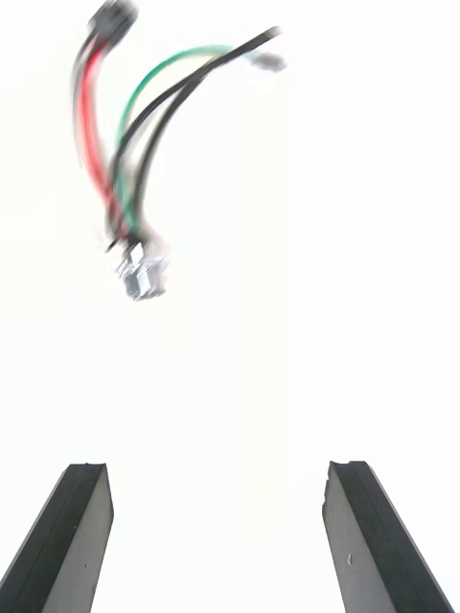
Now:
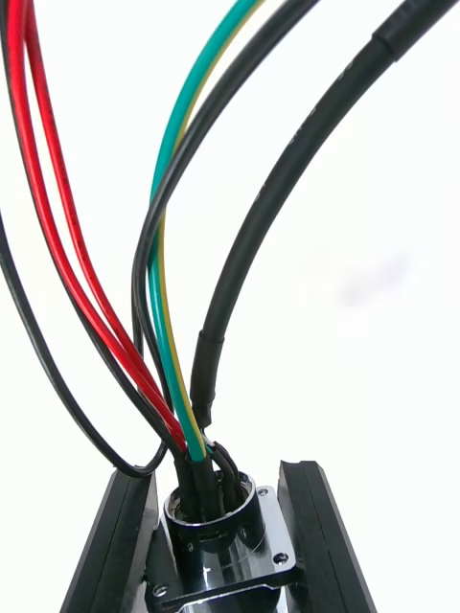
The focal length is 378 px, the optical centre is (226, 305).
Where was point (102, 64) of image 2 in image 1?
out of view
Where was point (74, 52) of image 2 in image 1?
out of view
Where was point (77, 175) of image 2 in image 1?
out of view
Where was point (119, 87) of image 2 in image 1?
out of view
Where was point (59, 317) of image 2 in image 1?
out of view
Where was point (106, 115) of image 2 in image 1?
out of view
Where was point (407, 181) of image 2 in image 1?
out of view
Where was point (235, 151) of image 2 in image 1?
out of view
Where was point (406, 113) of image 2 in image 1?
out of view
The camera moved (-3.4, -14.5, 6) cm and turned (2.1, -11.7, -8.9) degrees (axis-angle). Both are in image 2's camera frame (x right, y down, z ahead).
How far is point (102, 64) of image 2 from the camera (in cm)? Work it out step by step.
Same point in image 1: out of view, so can't triangulate
Depth: about 15.8 cm
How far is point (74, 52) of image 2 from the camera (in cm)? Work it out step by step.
Same point in image 1: out of view, so can't triangulate
Depth: about 16.0 cm
